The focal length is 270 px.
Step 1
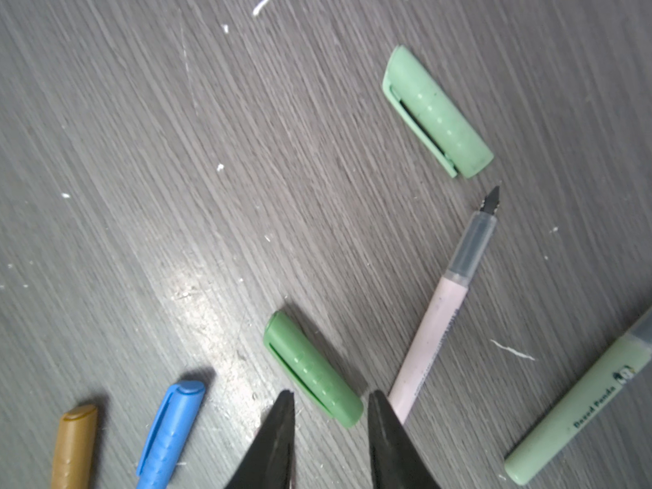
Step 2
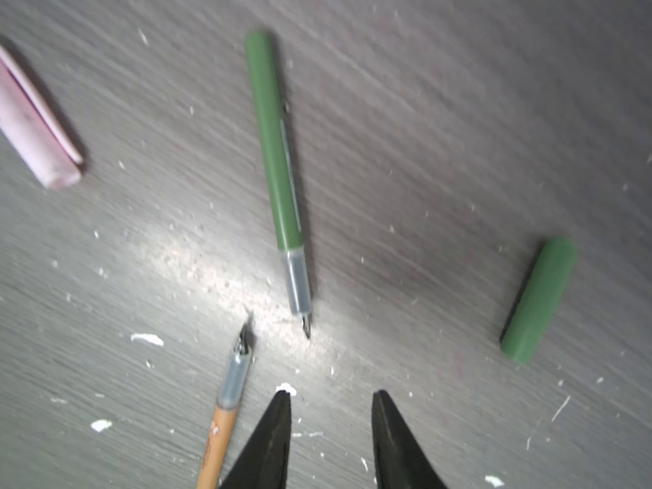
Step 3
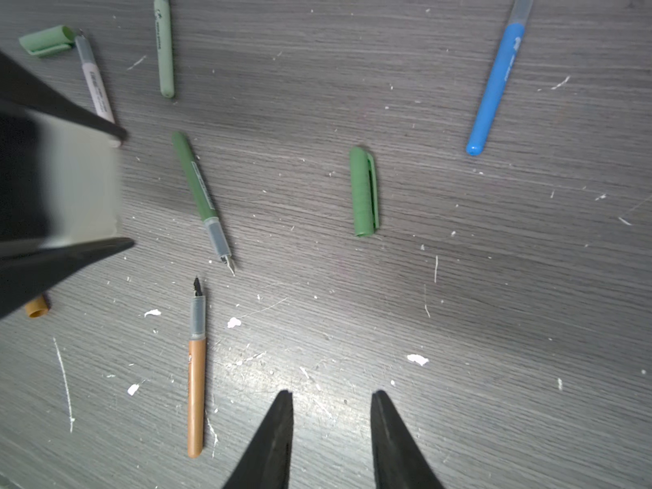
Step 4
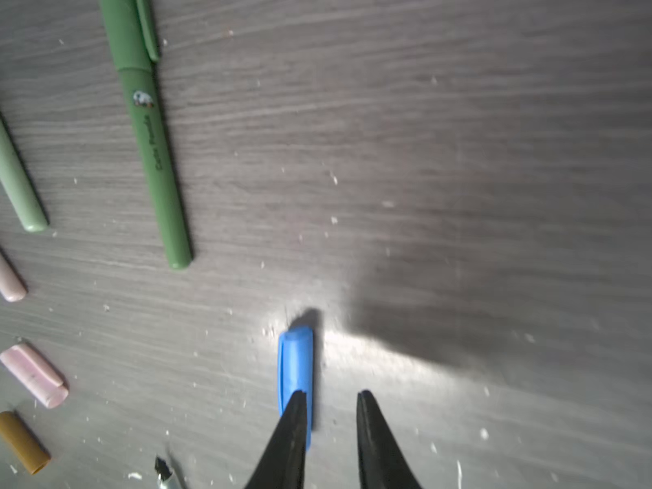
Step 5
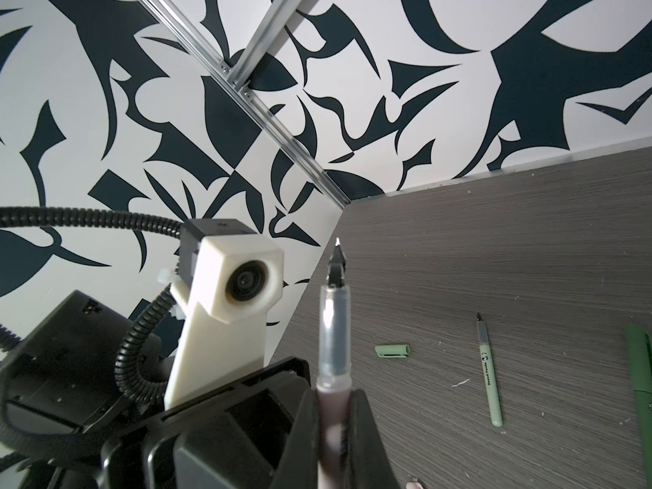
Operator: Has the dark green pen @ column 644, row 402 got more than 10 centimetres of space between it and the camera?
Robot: Yes
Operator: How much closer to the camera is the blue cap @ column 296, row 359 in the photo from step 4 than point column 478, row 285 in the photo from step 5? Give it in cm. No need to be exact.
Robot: 27 centimetres
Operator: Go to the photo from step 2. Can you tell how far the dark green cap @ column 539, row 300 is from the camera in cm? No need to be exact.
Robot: ~12 centimetres
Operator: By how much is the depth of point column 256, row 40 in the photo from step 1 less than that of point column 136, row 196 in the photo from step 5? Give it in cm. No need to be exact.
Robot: 43 centimetres
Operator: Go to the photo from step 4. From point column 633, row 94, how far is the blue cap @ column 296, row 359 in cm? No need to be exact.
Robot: ~13 centimetres
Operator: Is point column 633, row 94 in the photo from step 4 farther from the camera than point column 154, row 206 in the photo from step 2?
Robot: No
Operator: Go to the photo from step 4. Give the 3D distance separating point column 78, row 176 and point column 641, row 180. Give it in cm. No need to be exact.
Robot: ~24 centimetres
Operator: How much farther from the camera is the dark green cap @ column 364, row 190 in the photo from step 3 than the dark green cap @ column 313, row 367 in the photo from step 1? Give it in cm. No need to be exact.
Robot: 7 centimetres
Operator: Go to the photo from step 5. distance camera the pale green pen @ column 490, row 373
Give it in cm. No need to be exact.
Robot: ~31 centimetres
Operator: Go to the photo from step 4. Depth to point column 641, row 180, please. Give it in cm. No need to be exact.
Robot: ~7 centimetres
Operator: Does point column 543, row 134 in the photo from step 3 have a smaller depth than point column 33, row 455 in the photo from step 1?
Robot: No
